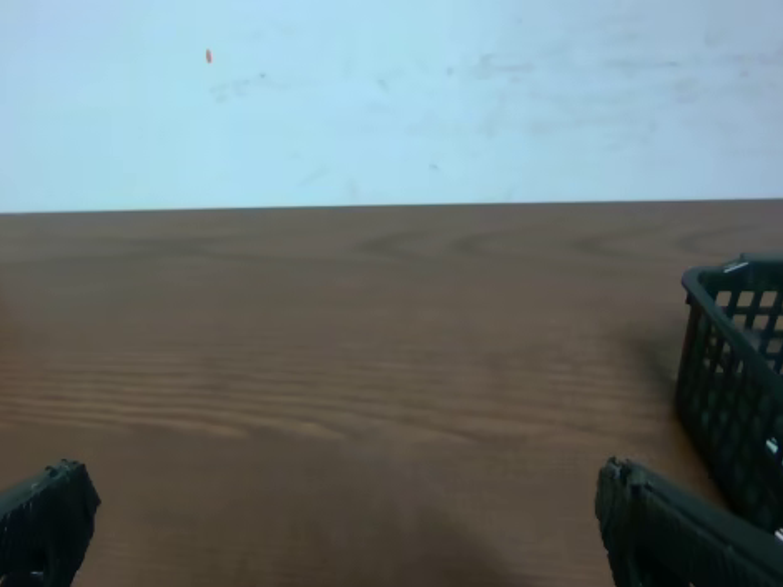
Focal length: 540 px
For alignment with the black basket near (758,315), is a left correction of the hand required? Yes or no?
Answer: No
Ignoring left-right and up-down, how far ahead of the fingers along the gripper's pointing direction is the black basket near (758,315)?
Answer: About 20.5cm along the axis.
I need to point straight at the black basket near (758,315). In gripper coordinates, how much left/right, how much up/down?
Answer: You'd move 24.3cm to the right and 7.2cm down.
